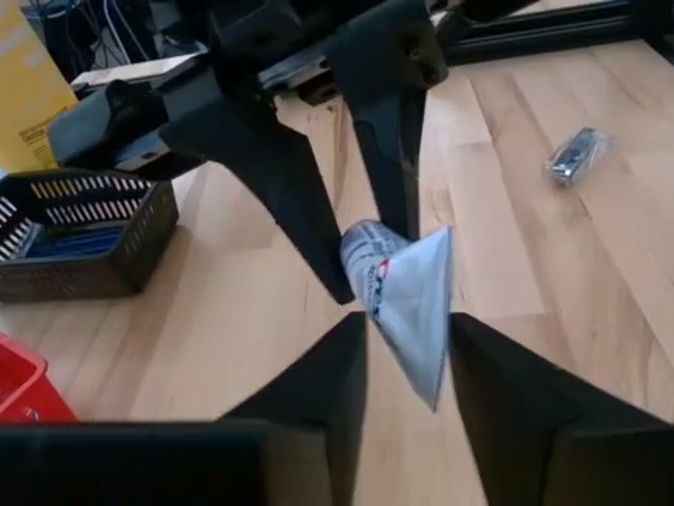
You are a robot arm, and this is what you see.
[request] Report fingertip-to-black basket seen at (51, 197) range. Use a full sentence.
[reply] The black basket seen at (51, 197) is located 40 cm from the end effector's fingertips.
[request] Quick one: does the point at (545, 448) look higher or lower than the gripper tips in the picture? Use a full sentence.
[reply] In the picture, the point at (545, 448) appears lower than the gripper tips.
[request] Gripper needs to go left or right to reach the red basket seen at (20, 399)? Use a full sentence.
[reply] Aligning the TCP with the red basket seen at (20, 399) requires a shift to the left.
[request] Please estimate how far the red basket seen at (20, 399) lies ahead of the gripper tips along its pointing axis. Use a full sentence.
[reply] Along the tool axis, the red basket seen at (20, 399) sits beyond the tool tip by 8 cm.
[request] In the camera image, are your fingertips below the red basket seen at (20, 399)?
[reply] No.
